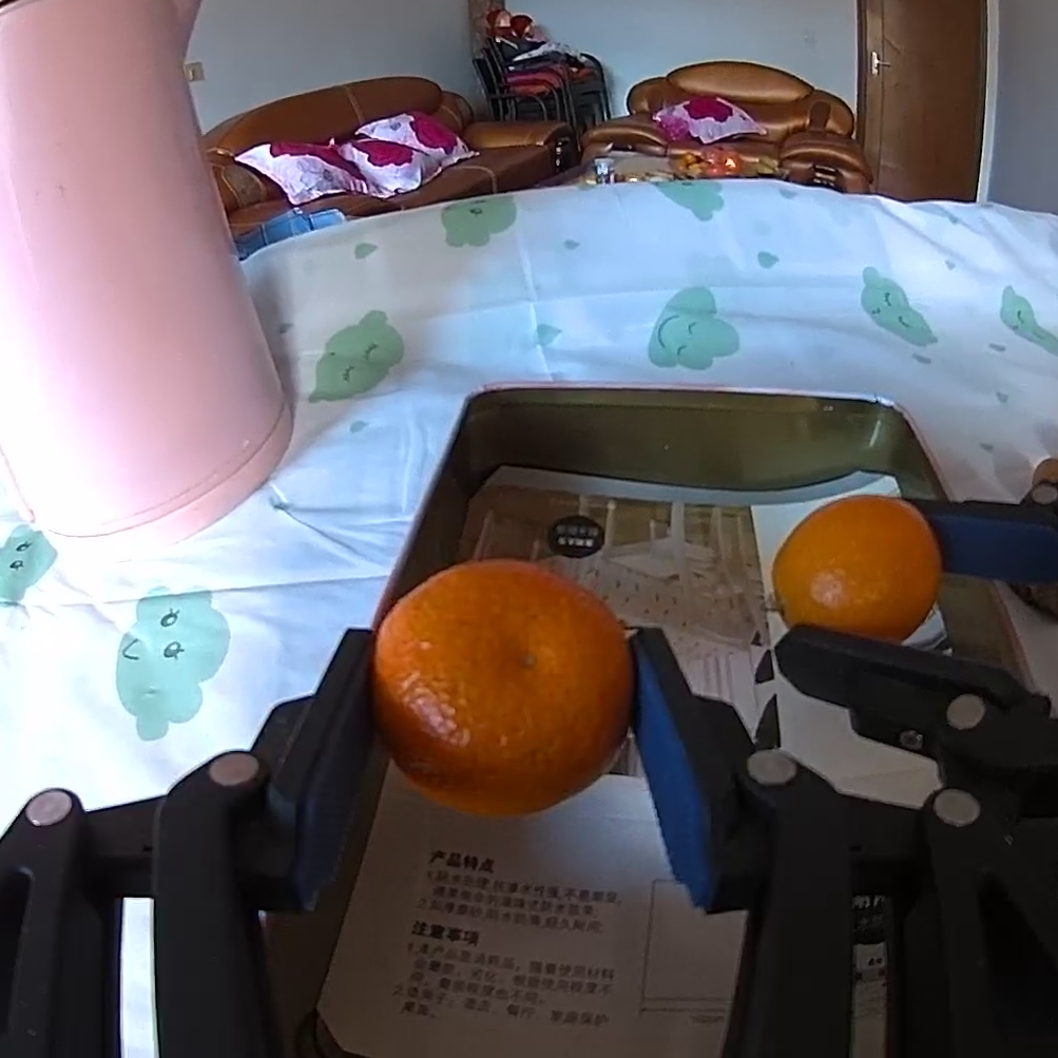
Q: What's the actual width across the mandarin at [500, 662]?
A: 0.043 meters.
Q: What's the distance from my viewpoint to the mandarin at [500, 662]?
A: 0.098 meters.
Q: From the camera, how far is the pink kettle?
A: 0.145 meters.
